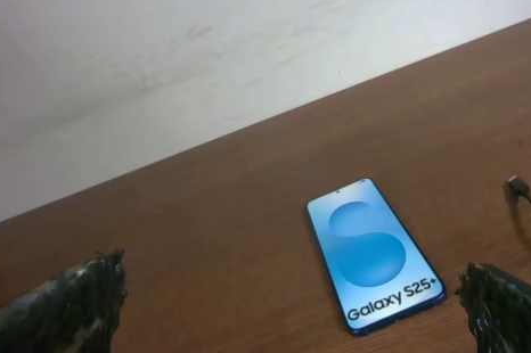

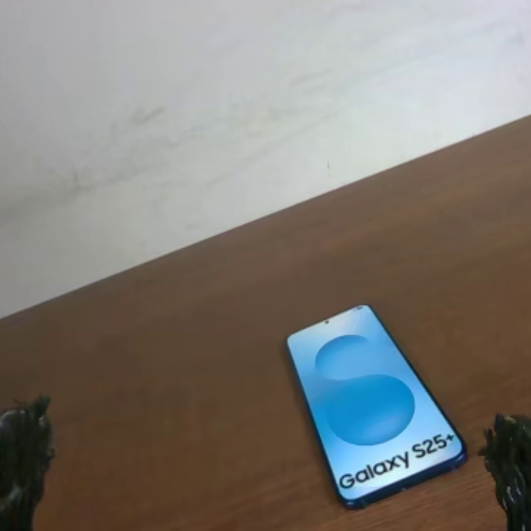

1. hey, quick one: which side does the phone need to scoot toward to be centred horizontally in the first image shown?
left
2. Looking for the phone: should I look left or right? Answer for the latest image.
right
